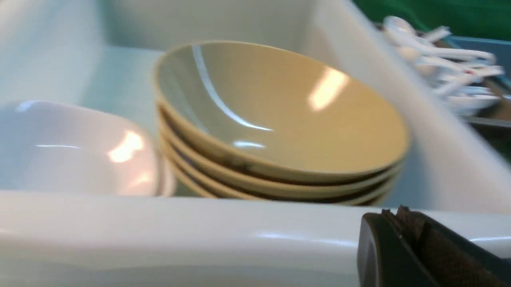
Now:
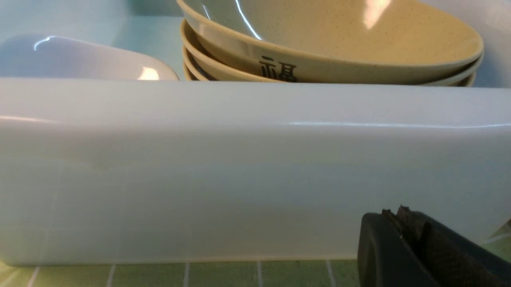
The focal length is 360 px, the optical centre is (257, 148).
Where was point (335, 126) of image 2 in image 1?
[276, 244]
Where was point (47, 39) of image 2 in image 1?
[35, 102]
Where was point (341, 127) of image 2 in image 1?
[280, 244]
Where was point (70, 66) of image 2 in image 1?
[56, 126]
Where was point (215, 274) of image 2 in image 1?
out of view
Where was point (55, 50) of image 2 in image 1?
[43, 113]
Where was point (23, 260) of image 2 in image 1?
out of view
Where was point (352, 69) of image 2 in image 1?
[298, 174]
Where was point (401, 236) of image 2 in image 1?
on the gripper
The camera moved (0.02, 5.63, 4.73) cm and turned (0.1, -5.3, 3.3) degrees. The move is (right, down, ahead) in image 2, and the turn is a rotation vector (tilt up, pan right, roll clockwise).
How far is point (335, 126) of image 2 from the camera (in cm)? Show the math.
Match in image 1: (276, 244)
Lens distortion: small
Corrected for the turn = (276, 244) rotated by (-0.1, 5.3, -3.3) degrees = (315, 243)
Shift in y = 243 - 126 = 117 px
Pixels from centre = 243 - 148 = 95 px
Depth = (focal length * move down - pixels from centre * move ahead) / shift = (360 * 5.63 - 95 * 4.73) / 117 = (2026.8 - 449.35) / 117 = 1577.45 / 117 = 13.5 cm
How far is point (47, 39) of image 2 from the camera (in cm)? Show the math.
Match in image 1: (35, 102)
Lens distortion: small
Corrected for the turn = (35, 102) rotated by (-0.1, 5.3, -3.3) degrees = (77, 116)
Shift in y = 116 - 39 = 77 px
Pixels from centre = 116 - 148 = -32 px
Depth = (focal length * move down - pixels from centre * move ahead) / shift = (360 * 5.63 - (-32) * 4.73) / 77 = (2026.8 - (-151.36)) / 77 = 2178.16 / 77 = 28.3 cm
